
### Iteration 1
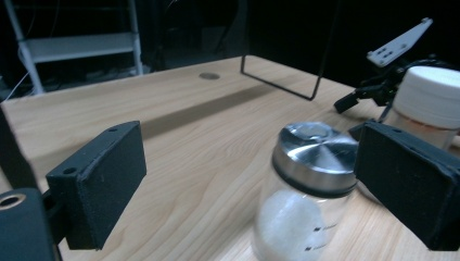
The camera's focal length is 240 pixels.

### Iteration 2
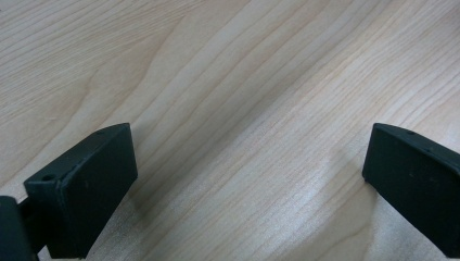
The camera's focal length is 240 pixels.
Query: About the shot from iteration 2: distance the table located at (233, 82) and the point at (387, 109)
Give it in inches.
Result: 2.9
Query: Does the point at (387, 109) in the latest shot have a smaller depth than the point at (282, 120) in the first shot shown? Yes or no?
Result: yes
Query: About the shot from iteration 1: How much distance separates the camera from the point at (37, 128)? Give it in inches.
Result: 14.4
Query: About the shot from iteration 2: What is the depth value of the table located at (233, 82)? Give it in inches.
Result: 4.5
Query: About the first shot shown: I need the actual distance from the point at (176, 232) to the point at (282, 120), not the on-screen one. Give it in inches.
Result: 11.7
